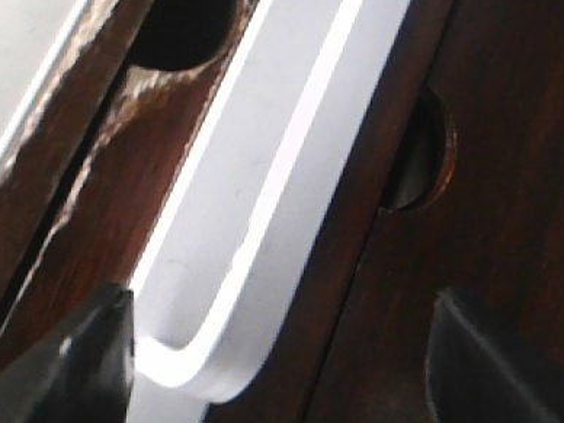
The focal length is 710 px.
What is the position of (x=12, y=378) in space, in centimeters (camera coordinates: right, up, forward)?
(-3.0, -1.9, 8.4)

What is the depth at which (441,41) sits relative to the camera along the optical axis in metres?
0.21

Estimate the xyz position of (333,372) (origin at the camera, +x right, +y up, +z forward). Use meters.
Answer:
(0.013, -0.041, 0.188)

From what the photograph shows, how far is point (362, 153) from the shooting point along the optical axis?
19.1cm

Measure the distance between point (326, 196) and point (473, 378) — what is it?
7.5 centimetres

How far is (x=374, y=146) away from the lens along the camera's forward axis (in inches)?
7.60

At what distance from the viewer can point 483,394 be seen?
0.09 meters

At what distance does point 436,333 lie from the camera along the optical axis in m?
0.11

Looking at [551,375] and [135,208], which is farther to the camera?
[135,208]

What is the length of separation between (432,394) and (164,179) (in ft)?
0.28

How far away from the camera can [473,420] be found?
0.321 ft

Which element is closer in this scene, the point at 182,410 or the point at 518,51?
the point at 182,410

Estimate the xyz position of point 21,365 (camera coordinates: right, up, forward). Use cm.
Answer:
(-3.1, -1.8, 8.7)

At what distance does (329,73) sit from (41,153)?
67 millimetres

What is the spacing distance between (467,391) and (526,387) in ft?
0.05

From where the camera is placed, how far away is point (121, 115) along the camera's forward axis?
0.17 meters

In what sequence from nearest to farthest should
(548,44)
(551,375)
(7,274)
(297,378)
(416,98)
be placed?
(551,375) < (7,274) < (297,378) < (416,98) < (548,44)

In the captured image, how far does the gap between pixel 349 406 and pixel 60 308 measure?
0.08 meters

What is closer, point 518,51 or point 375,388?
point 375,388

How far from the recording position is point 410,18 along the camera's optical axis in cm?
19.8

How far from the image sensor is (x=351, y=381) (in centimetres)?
19.1

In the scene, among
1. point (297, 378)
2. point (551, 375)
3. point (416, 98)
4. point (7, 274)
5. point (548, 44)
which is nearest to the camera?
point (551, 375)

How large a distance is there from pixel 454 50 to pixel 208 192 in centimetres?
9.1
